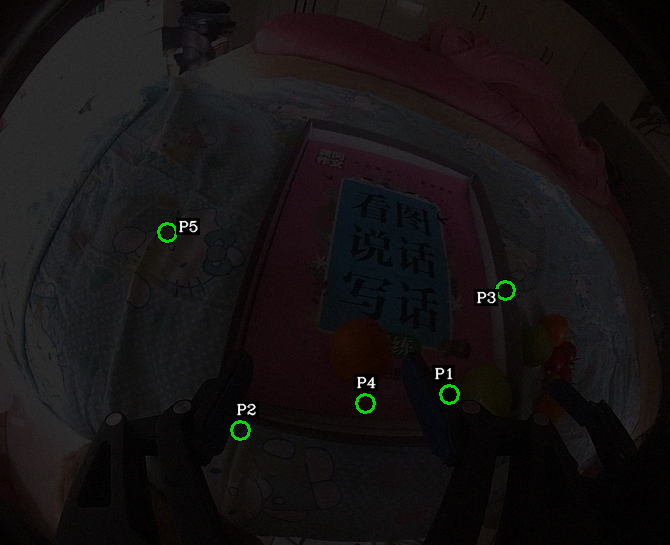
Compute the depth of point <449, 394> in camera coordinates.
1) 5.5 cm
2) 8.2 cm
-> 2
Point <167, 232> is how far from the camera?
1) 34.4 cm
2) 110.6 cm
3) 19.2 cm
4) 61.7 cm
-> 3
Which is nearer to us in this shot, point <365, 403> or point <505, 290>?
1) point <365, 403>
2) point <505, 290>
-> 1
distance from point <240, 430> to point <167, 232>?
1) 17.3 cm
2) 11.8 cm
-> 1
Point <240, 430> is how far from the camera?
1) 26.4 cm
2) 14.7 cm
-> 2
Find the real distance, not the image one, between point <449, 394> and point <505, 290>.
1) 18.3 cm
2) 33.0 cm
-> 1
